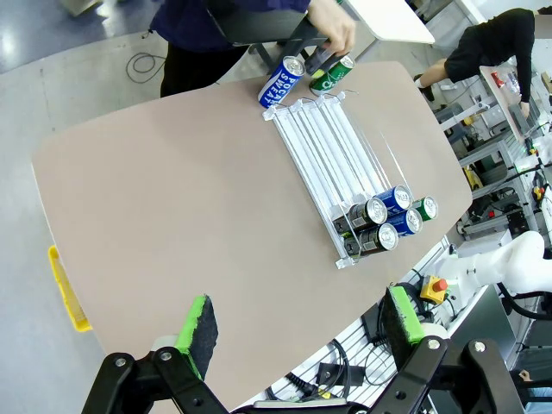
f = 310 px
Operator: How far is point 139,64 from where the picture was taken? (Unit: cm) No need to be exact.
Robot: 152
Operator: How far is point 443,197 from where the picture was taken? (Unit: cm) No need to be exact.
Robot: 90
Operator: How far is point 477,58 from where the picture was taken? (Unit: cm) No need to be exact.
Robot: 171
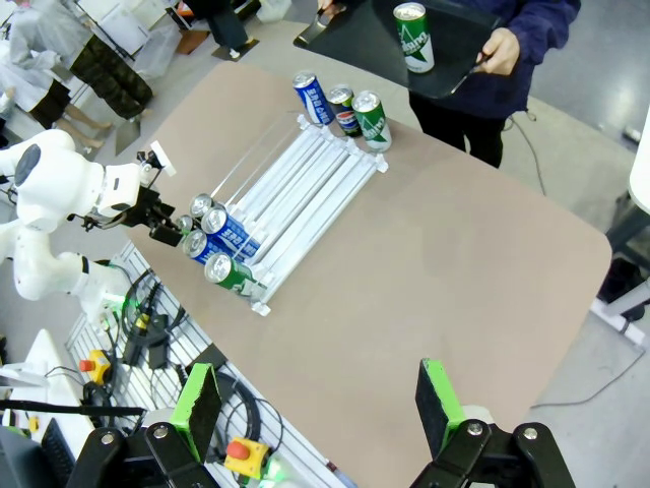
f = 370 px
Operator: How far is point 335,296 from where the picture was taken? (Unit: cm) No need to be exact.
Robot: 66
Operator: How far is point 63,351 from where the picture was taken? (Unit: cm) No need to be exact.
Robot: 105
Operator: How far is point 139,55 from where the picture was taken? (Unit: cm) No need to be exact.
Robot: 294
